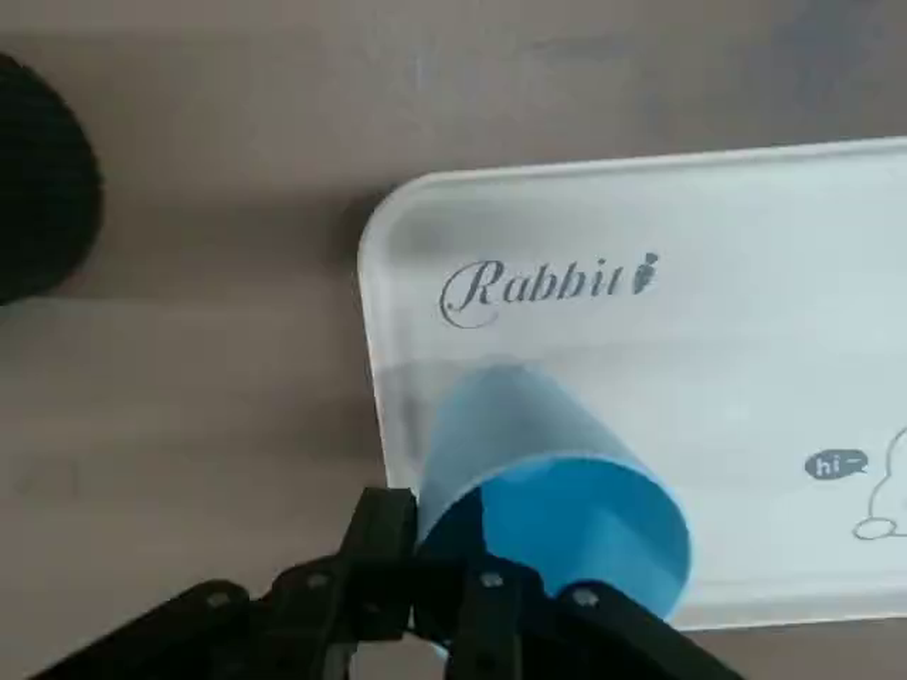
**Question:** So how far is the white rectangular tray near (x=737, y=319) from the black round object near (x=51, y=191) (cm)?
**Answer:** 26.1

